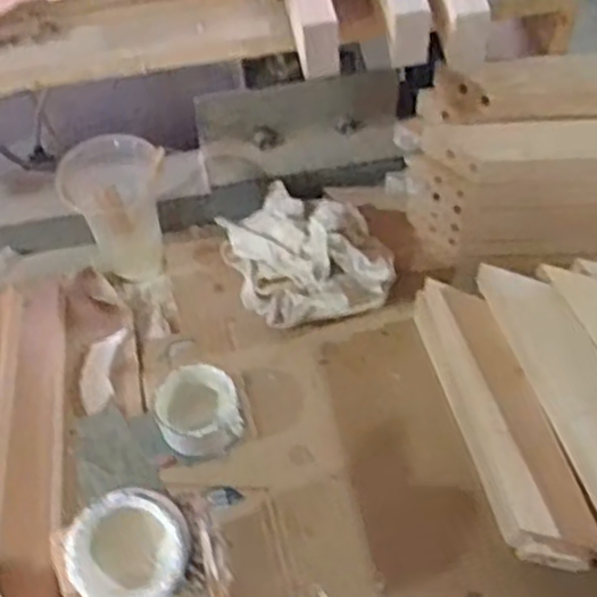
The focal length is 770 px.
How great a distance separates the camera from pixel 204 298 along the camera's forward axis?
2.953ft

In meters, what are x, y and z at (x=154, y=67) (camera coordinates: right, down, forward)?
(-0.140, -0.219, 0.775)

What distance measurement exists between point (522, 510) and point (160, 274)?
490 mm

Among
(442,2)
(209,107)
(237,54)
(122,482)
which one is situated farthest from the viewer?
(209,107)

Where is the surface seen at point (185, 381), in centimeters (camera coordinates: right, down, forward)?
(-11.5, 8.4, 77.7)

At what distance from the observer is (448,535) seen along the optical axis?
2.327ft

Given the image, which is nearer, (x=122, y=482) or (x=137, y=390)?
(x=122, y=482)

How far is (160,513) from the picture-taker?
545 millimetres

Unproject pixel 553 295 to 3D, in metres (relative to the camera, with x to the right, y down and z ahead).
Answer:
(0.238, -0.001, 0.745)

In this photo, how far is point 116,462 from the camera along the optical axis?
1.936 ft

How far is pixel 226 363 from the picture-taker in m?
0.834

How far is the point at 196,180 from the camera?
3.092 feet

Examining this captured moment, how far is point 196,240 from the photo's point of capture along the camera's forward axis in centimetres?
95.5

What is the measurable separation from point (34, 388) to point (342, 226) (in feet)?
1.190

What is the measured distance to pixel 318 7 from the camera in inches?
26.35

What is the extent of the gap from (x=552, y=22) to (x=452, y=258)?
25.3cm

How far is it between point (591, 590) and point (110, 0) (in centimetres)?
70.6

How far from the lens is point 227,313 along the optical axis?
881 mm

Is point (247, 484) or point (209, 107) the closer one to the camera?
point (247, 484)

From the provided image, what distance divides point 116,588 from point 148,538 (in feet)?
0.145

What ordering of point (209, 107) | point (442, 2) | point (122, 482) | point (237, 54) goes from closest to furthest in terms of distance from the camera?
point (122, 482) → point (442, 2) → point (237, 54) → point (209, 107)

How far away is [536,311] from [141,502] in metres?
0.412
